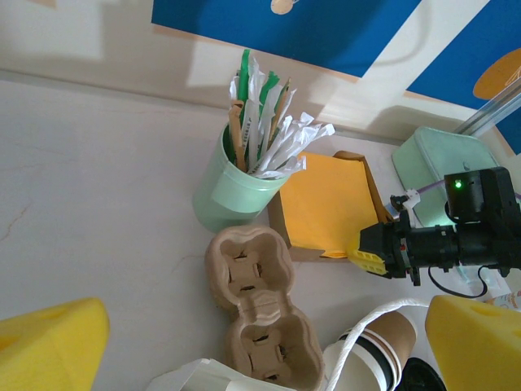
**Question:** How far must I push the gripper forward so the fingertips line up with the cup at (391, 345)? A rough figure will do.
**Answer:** 22 cm.

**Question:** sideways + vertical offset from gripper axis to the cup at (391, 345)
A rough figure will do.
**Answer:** 17 cm to the right, then 28 cm down.

